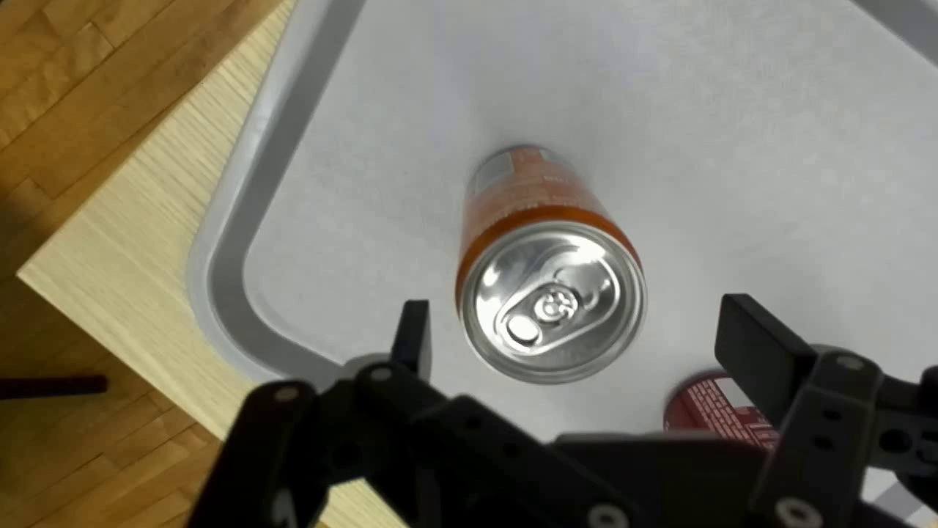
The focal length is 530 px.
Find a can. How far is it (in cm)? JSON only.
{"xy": [552, 298], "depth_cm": 15.2}
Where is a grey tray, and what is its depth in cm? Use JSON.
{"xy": [737, 114], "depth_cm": 23.3}
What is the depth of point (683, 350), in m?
0.277
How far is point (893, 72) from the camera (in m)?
0.226
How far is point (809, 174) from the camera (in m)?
0.242
